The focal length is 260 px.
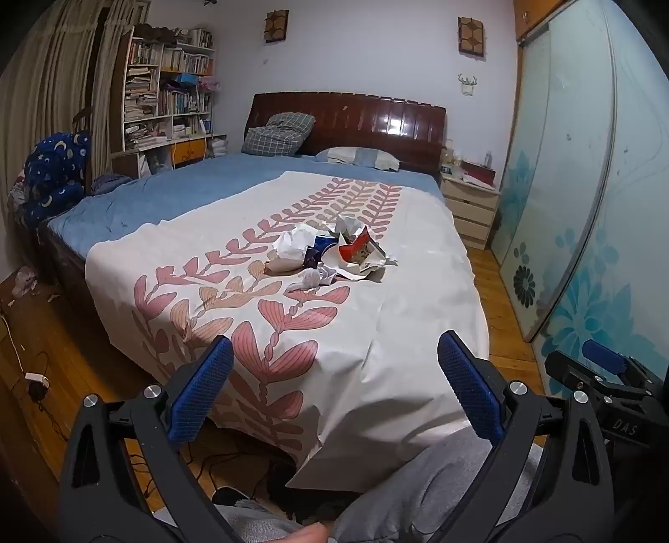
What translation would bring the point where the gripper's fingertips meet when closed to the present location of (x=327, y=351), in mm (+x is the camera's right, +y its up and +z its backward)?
(-8, -57, -143)

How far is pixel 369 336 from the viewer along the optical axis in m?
0.299

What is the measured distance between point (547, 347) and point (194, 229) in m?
1.464

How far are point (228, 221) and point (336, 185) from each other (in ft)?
2.015

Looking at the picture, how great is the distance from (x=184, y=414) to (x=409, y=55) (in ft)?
8.322

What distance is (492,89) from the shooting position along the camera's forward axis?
59.64 inches

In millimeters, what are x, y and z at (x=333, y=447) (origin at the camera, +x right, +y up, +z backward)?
(-2, -222, -262)

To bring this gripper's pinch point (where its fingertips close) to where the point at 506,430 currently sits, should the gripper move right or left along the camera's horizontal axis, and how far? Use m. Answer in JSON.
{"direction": "right", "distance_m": 0.049}

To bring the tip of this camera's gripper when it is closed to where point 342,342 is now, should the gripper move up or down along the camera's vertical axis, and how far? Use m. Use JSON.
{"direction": "down", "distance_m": 0.050}

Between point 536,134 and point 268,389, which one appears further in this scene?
point 536,134

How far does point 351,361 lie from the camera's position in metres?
0.267

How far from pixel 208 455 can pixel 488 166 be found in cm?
259.1

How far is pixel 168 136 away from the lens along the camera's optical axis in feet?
6.102

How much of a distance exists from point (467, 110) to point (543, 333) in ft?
6.062

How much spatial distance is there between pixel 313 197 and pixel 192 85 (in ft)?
7.418

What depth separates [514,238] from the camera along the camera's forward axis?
1435 mm

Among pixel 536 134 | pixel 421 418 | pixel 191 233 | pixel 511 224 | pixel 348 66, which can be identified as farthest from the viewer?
pixel 348 66

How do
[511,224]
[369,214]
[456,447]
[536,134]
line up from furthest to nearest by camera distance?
[511,224], [536,134], [369,214], [456,447]

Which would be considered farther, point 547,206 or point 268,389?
point 547,206

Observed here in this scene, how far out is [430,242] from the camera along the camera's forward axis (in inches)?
25.74

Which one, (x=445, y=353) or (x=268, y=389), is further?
(x=268, y=389)

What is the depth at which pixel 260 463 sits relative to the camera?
0.543 metres

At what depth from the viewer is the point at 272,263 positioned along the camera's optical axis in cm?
45.8

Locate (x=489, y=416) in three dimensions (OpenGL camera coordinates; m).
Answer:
(0.050, -0.048, -0.061)

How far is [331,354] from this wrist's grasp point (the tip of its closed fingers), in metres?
0.153

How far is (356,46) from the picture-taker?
66.25 inches

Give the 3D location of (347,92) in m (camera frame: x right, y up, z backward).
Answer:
(0.110, 1.572, -1.921)
